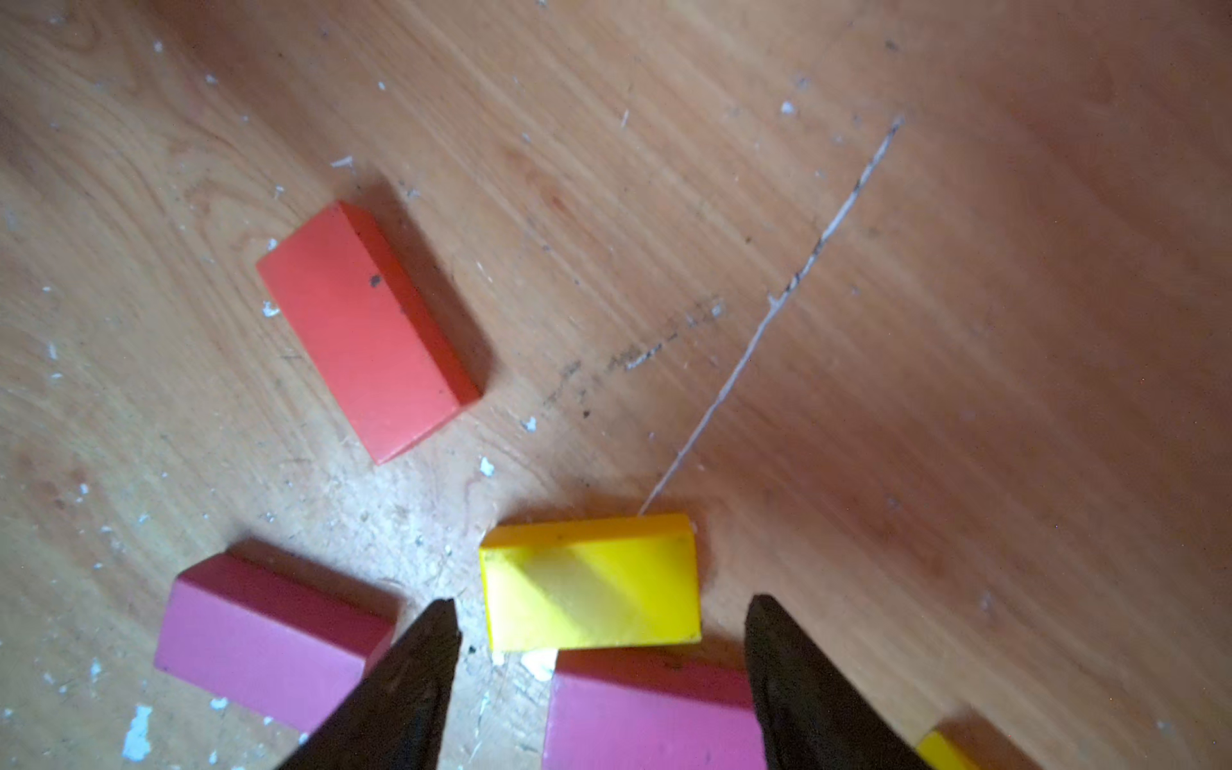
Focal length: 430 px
What is the longest measurement of the yellow block at pixel column 584, row 584? Measure in cm.
Answer:
5.8 cm.
I'm wondering how far the yellow block at pixel column 584, row 584 is from the red block at pixel column 344, row 292. Measure in cm.
Answer:
9.9 cm.
Guess how far the red block at pixel column 344, row 292 is from the lens. Measure in cm.
Answer:
11.8 cm.
